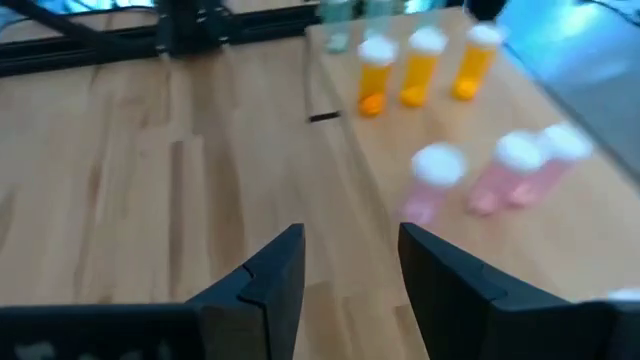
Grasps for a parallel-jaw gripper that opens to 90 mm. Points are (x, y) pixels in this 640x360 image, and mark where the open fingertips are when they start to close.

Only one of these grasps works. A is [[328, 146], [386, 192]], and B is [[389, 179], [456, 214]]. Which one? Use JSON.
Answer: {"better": "B", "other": "finger_hits_object"}

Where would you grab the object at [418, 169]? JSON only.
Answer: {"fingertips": [[389, 174], [462, 209]]}

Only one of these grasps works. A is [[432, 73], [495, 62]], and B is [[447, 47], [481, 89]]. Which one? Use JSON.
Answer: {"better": "B", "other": "blocked"}

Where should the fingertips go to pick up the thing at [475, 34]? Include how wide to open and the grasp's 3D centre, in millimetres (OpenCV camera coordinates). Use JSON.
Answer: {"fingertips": [[445, 56], [500, 74]], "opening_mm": 50, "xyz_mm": [129, -102, 287]}

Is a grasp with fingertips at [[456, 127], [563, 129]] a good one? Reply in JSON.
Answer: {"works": false, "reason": "misses"}

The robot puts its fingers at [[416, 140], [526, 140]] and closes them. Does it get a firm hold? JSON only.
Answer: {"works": false, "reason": "finger_hits_object"}

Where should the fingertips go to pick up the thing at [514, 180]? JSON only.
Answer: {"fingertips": [[459, 175], [583, 172]]}

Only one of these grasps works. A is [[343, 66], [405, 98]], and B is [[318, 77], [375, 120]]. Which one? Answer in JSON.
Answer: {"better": "A", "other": "slips"}

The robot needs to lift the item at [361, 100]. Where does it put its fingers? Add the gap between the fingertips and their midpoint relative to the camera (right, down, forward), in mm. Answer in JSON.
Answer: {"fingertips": [[349, 66], [400, 97]], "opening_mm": 54, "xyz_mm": [39, -82, 270]}

